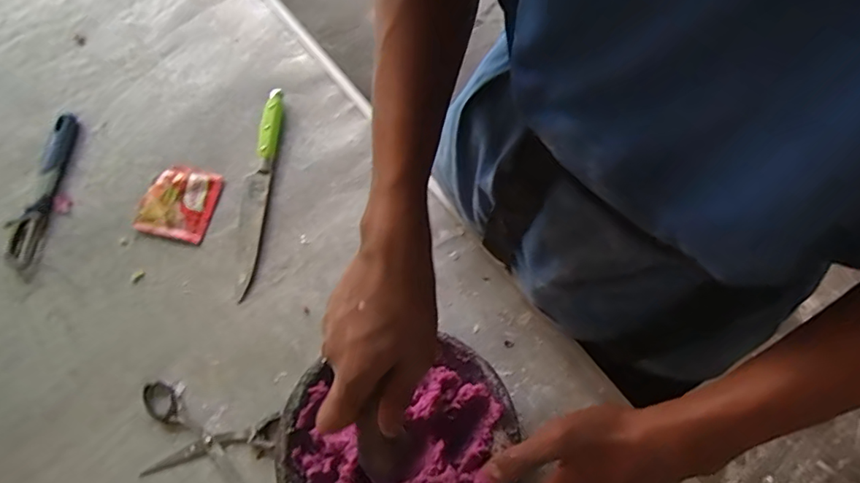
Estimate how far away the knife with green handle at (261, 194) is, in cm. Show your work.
Edge pixels: (275, 89), (237, 303)
Physical size: about 23.8 cm
Apparent size = sqrt((275 - 237)^2 + (303 - 89)^2) = 217 px
Focal length: about 530 px
Distance = focal length * physical size / apparent size = 530 * 23.8 / 217 = 58.1 cm
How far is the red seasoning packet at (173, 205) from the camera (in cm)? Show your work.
Edge pixels: (143, 195), (214, 212)
Physical size: about 7.9 cm
Apparent size = sqrt((214 - 143)^2 + (212 - 195)^2) = 73 px
Distance = focal length * physical size / apparent size = 530 * 7.9 / 73 = 57.4 cm
